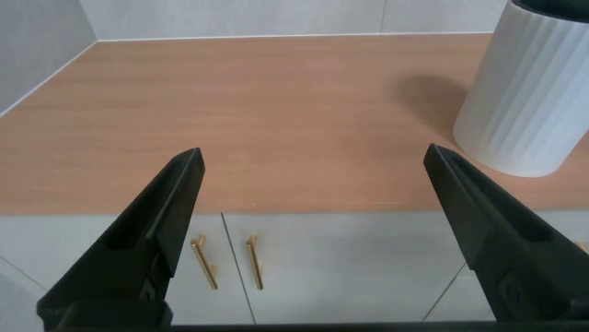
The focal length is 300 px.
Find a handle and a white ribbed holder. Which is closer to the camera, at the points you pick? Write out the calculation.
Handle: pixel (197, 243), depth: about 42.0 cm
White ribbed holder: pixel (522, 120), depth: about 34.8 cm
Compare the depths: 34.8 < 42.0
Closer to the camera: white ribbed holder
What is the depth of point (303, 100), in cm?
55.3
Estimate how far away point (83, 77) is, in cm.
64.4
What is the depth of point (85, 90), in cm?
60.3
